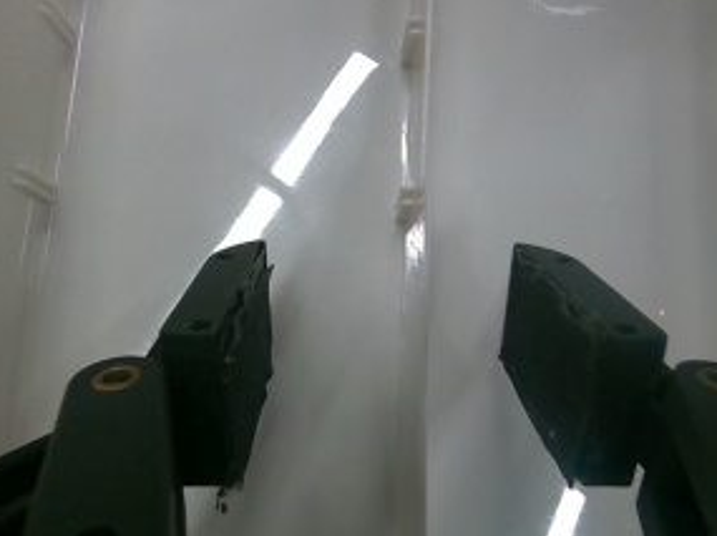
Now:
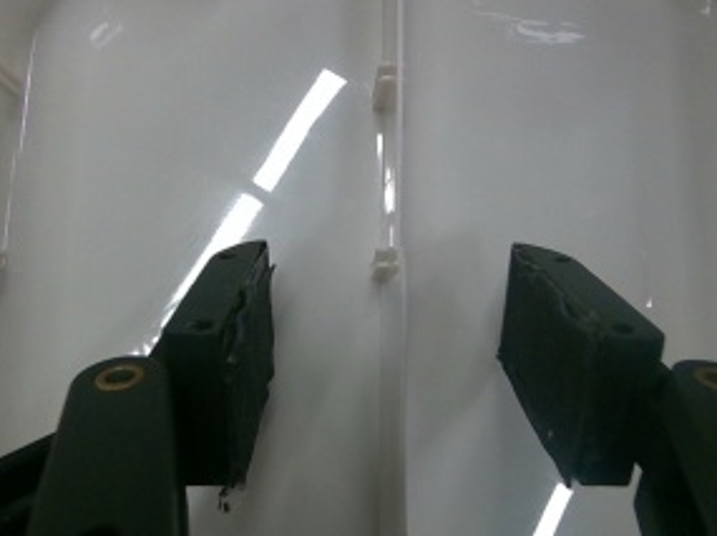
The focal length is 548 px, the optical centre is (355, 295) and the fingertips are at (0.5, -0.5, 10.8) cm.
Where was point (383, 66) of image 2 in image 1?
[412, 20]
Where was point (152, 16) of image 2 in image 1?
out of view
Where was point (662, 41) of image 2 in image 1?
[679, 12]
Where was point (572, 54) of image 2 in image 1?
[592, 25]
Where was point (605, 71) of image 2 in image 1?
[622, 42]
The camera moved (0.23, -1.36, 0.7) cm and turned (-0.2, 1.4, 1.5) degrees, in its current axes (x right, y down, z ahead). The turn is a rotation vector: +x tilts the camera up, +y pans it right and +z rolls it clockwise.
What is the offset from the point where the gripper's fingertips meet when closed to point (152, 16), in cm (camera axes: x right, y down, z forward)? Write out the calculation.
In image 1: out of view, so can't triangulate
Depth by eye ≈ 12.3 cm
Right of the camera = (x − centre x) × depth ÷ focal length = (152 − 355) × 12.3 ÷ 548 = -4.6 cm
Down from the camera = (y − centre y) × depth ÷ focal length = (16 − 295) × 12.3 ÷ 548 = -6.3 cm
Offset = (right, down, depth) − fingertips = (-4.6, -6.3, 12.3) − (0.5, -0.5, 10.8) = (-5.1, -5.8, 1.5) cm
Would closing now pinch that exact spot? no
